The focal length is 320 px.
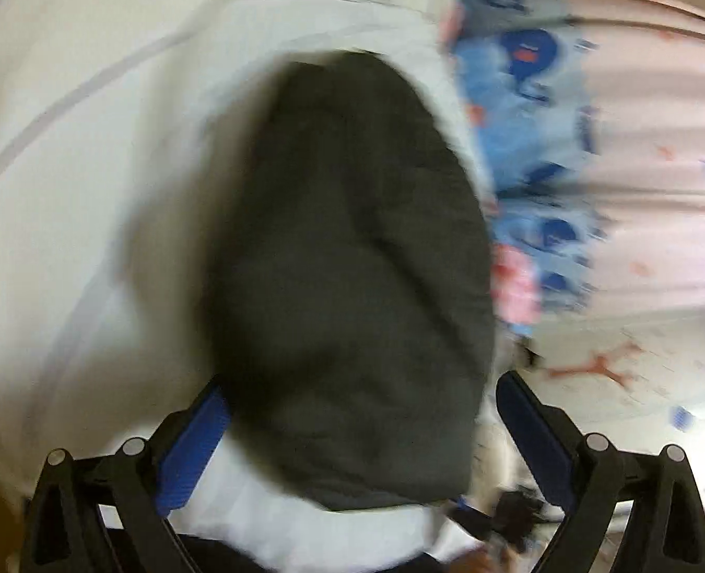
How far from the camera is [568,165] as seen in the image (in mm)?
1038

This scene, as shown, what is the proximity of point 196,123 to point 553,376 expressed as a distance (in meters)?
2.059

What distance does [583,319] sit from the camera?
161.4 cm

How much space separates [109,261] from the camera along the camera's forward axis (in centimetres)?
9.7

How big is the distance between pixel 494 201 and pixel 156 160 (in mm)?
1350

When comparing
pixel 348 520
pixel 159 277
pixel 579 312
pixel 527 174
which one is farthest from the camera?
pixel 579 312

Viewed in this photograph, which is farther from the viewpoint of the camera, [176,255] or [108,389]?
[176,255]

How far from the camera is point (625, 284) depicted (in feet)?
4.145

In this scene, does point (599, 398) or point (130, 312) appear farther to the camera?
point (599, 398)

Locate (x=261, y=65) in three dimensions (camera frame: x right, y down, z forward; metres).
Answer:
(-0.059, -0.139, 0.165)

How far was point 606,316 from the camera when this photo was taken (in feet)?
4.950

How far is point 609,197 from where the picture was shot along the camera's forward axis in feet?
3.291

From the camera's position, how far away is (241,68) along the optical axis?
0.151m

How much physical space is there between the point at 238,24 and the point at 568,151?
130.5 centimetres

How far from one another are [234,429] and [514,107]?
1250 mm

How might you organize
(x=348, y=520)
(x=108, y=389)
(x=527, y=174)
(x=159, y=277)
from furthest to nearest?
(x=527, y=174) → (x=348, y=520) → (x=159, y=277) → (x=108, y=389)

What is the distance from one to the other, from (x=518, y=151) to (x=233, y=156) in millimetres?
1260

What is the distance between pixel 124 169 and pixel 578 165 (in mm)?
1429

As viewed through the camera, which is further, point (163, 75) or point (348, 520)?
point (348, 520)

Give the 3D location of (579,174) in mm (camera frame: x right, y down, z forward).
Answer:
(935, -470, 1048)

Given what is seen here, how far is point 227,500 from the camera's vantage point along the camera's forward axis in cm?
13.1

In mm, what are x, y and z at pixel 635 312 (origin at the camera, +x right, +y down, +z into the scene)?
(1680, 150, 1385)

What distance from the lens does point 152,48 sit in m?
0.099
